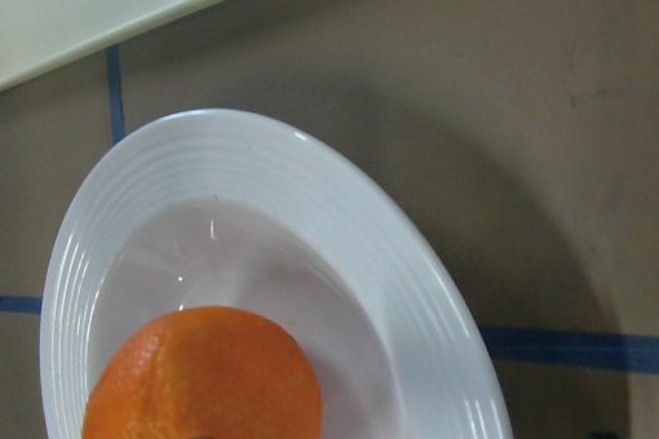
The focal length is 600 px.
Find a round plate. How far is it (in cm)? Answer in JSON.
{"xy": [216, 207], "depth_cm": 20.9}
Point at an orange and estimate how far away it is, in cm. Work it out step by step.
Pixel: (222, 375)
Endpoints: (88, 400), (319, 428)
Span in pixels = √((319 − 88)² + (428 − 400)²) = 233 px
Actual span ≈ 7.3 cm
Depth = focal length × actual span ÷ span in pixels = 600 × 7.3 ÷ 233 = 18.8 cm
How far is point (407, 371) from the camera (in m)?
0.165
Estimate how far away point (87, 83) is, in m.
0.292
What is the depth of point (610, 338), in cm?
15.9
